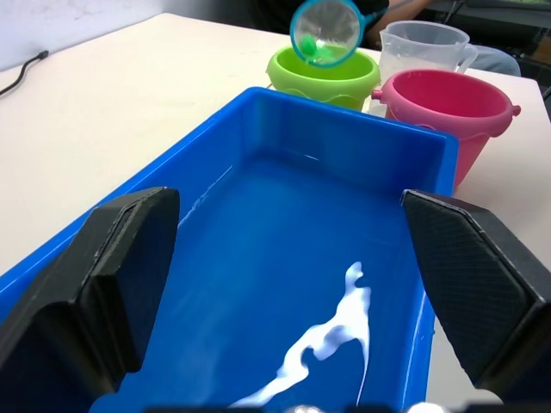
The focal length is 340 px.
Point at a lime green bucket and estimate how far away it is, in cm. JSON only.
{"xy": [343, 85], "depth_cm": 31.7}
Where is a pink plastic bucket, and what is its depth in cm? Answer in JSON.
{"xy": [460, 105], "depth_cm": 33.3}
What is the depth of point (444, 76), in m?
0.334
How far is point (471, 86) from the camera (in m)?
0.321
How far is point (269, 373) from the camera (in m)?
0.189
